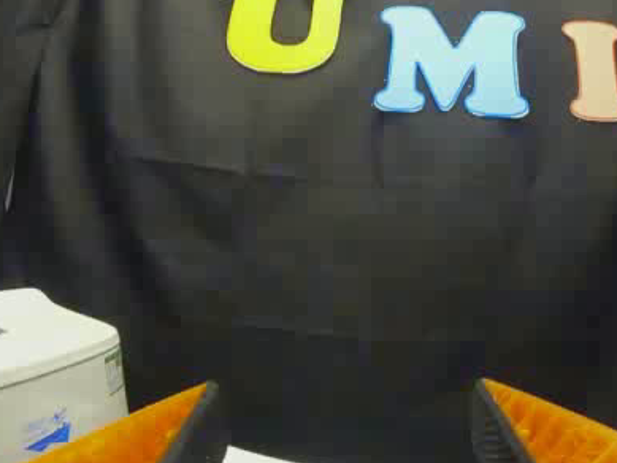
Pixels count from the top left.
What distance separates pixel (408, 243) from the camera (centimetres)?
112.9
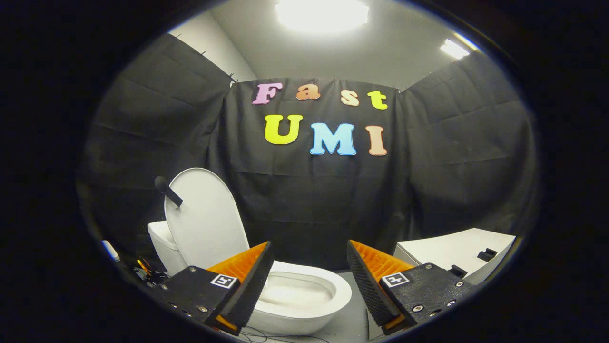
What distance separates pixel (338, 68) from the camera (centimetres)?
169.1
